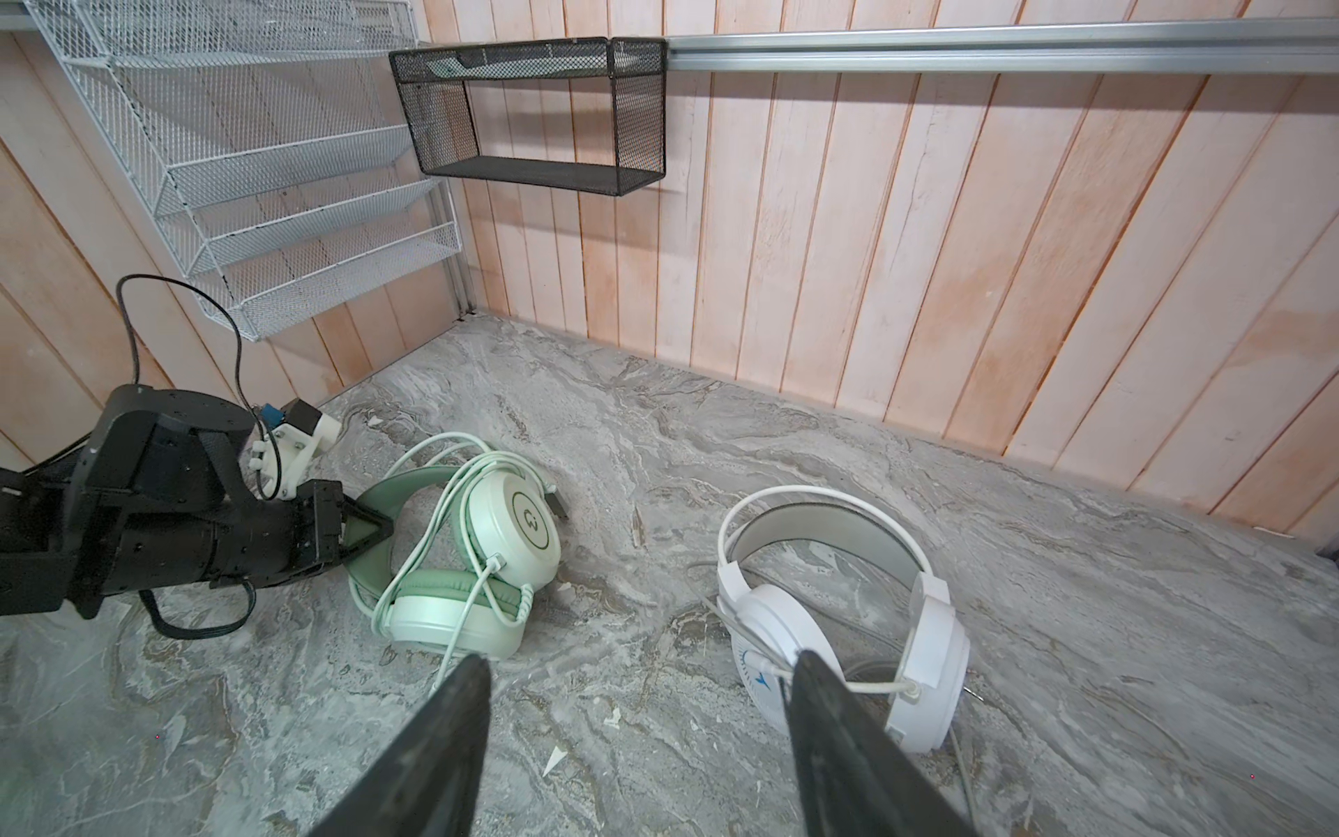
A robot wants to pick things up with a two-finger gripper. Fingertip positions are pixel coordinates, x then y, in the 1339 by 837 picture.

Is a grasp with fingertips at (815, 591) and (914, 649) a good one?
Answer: No

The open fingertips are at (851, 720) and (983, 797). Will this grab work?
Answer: No

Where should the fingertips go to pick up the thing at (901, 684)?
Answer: [[882, 645], [974, 695]]

